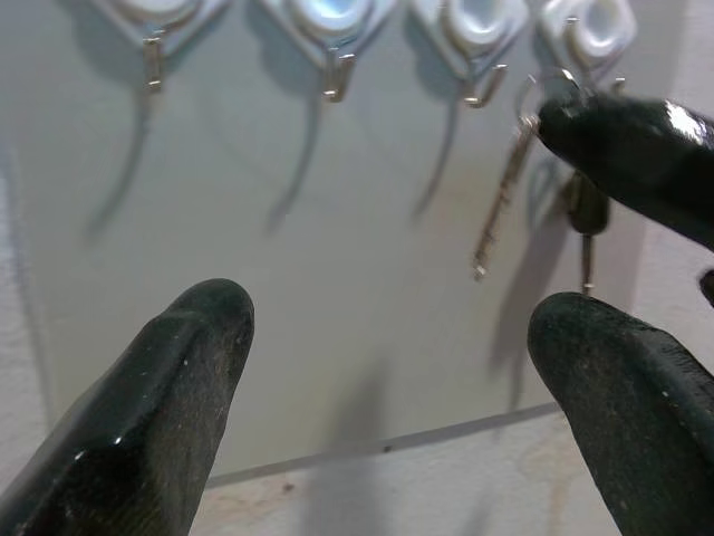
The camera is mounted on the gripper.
The point at [106, 317] has a depth from the camera of 16.7 cm.
The point at [614, 342] has a depth from the camera of 7.4 cm.
The distance from the point at [387, 204] to the point at [614, 342] is 12.9 cm.
From the viewpoint of this photo, the point at [464, 484] is 25.4 cm away.
In this image, the point at [89, 127] is behind the point at [181, 407] by roughly 8.5 cm.
Along the camera's viewing axis, the point at [344, 174] is 18.3 cm out.
The estimated depth of the point at [387, 204] from the camera is 19.3 cm.
